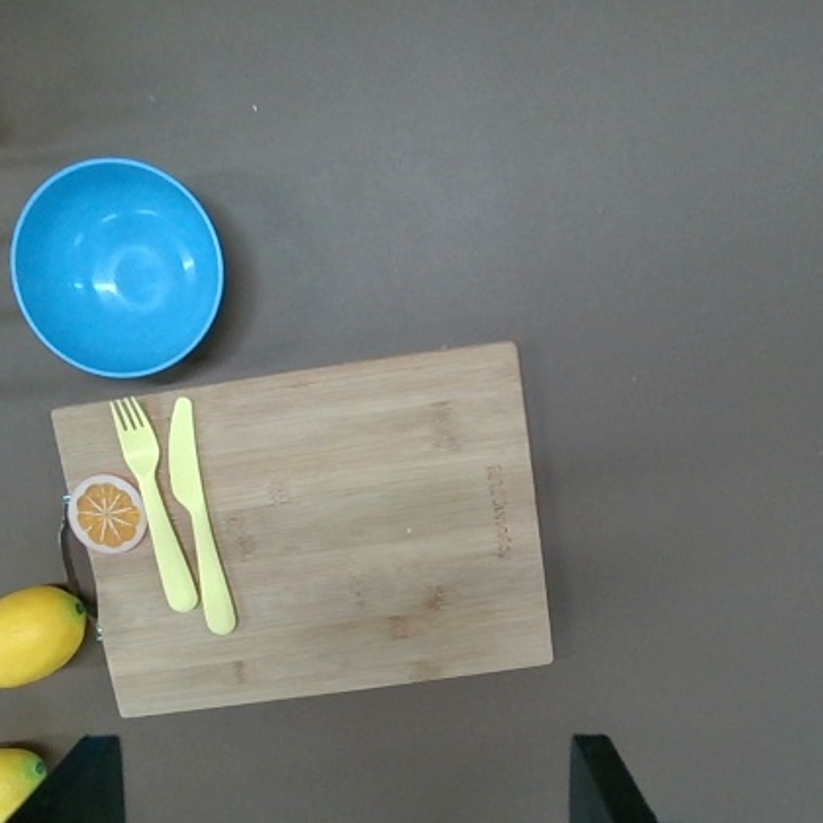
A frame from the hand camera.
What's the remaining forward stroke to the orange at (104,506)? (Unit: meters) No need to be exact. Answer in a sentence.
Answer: Looking down the gripper's axis, the fingertips are behind the orange at (104,506) by 0.38 m.
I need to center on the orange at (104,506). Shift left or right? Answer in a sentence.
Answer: To reach the orange at (104,506), the hand has to go left.
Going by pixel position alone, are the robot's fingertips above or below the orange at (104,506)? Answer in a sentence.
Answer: In the photo, the robot's fingertips are below the orange at (104,506).
